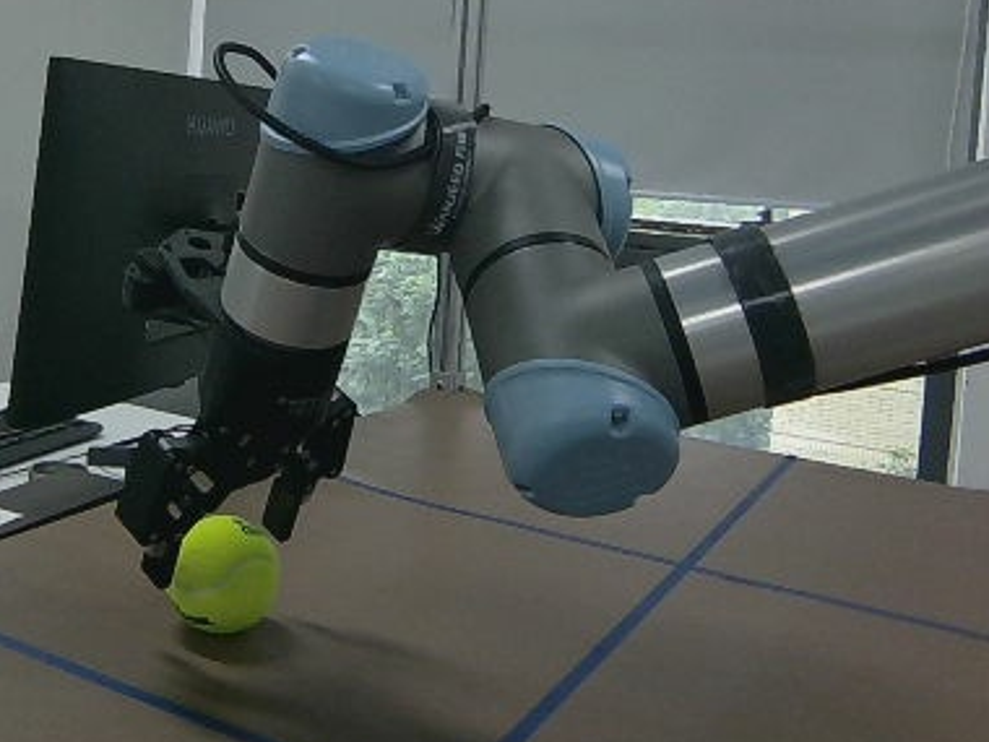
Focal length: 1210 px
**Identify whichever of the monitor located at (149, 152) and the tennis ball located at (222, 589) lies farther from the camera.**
the monitor

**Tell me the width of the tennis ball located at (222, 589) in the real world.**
2.4 inches

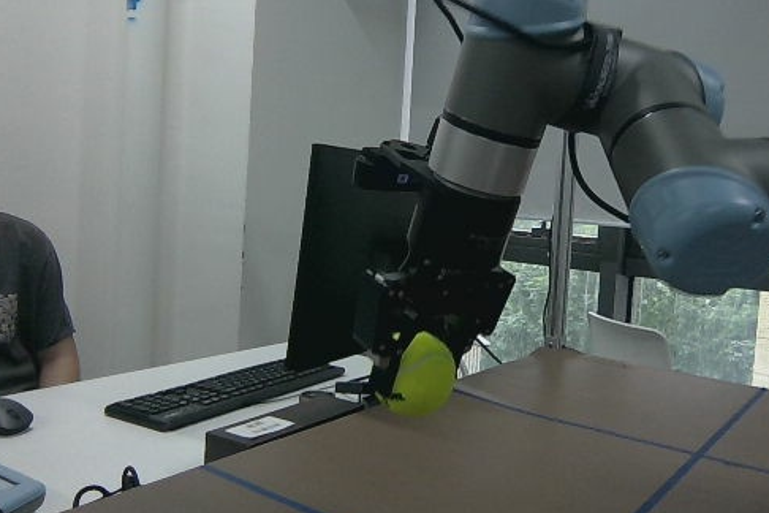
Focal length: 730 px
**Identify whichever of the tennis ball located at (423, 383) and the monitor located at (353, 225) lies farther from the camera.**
the monitor

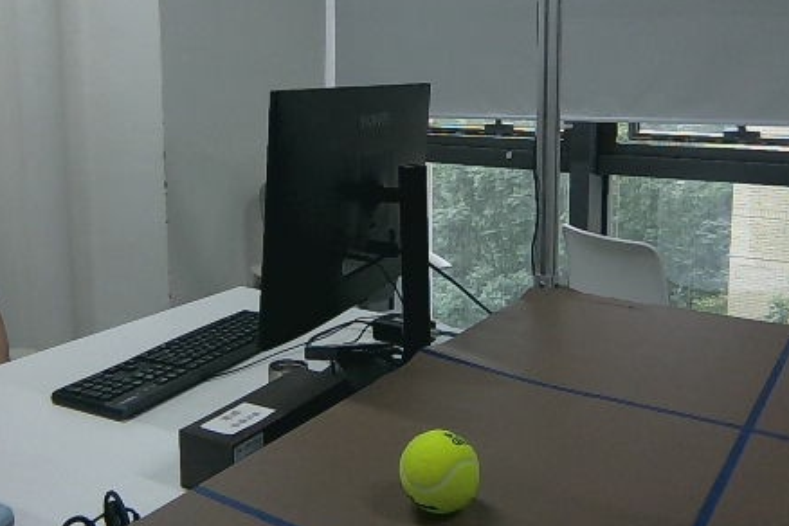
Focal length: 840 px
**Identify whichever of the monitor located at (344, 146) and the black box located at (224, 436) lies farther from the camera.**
the monitor

